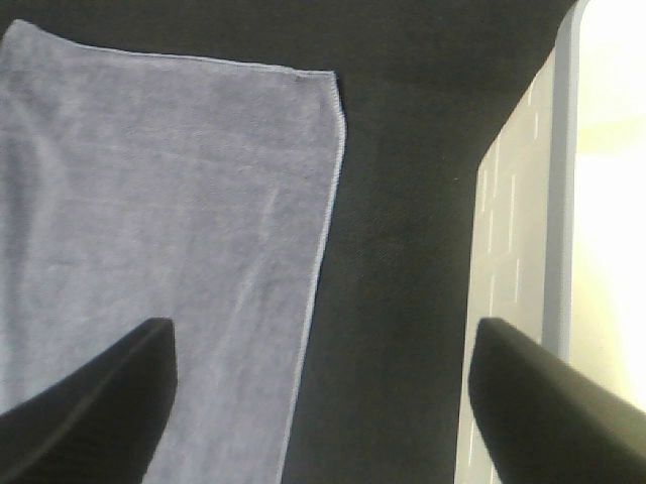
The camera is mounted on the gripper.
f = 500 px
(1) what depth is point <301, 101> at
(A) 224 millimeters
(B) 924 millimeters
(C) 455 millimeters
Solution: C
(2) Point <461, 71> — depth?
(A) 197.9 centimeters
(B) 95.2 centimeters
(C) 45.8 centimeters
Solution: C
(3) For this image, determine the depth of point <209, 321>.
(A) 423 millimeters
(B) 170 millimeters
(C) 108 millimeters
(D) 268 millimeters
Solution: A
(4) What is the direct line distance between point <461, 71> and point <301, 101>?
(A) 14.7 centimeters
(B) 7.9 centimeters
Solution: A
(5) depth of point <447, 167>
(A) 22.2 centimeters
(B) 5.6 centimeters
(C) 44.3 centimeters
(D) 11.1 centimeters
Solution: C
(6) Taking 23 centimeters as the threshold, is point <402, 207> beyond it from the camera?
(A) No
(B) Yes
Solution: B
